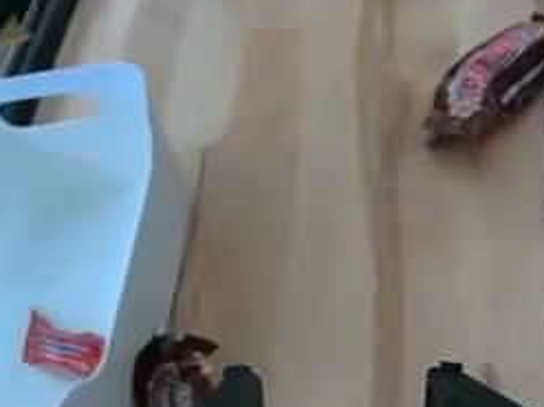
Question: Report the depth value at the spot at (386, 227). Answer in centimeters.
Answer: about 34.5 centimeters

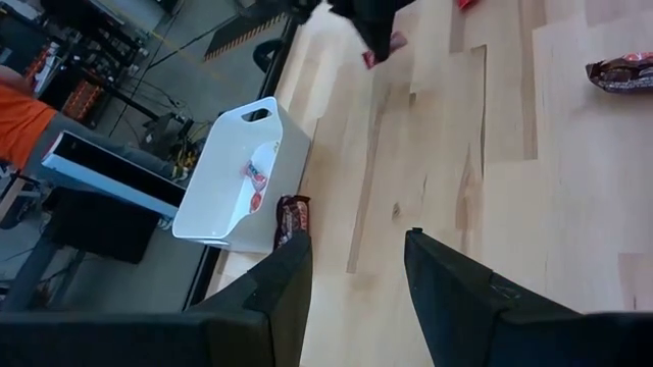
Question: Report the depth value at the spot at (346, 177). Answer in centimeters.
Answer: about 40.1 centimeters

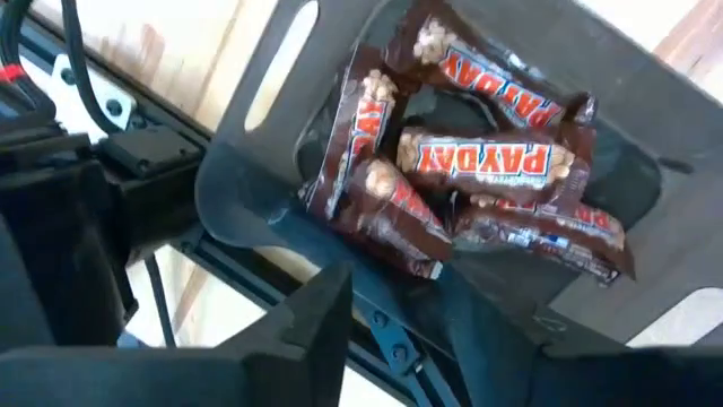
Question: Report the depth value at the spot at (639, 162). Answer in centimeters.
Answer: about 18.5 centimeters

